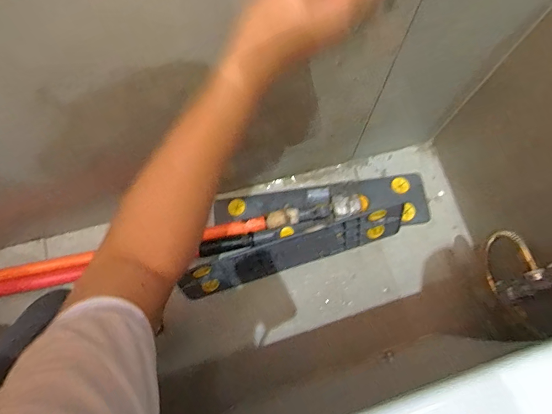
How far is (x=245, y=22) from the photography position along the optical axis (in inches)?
9.92

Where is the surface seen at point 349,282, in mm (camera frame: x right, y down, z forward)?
(130, 133, 650)

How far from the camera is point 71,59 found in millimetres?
295

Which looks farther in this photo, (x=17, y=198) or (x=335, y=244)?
(x=335, y=244)

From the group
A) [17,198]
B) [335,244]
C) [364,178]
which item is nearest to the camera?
[17,198]

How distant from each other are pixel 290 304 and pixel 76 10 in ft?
1.686

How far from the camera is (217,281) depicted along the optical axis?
0.637 m

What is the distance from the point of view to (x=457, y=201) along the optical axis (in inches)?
26.99

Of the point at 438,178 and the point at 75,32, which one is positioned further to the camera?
the point at 438,178

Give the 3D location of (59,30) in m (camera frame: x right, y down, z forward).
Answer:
(-0.157, -0.128, 0.265)

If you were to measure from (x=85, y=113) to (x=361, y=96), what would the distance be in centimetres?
32.5

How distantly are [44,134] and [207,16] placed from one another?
225 millimetres

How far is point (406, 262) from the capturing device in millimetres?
654

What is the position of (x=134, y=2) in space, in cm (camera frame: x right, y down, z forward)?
(-10.1, -14.7, 26.3)

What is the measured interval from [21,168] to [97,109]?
0.526ft

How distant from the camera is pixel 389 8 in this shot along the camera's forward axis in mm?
339

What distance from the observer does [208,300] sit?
2.131 ft

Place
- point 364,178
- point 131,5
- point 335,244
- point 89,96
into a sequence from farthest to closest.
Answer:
point 364,178 > point 335,244 > point 89,96 > point 131,5

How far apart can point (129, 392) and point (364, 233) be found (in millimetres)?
491

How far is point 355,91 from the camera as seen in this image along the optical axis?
46.4 centimetres

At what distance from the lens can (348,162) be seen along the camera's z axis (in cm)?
71.2

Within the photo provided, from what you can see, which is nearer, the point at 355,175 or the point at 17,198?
the point at 17,198

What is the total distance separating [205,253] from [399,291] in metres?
0.340
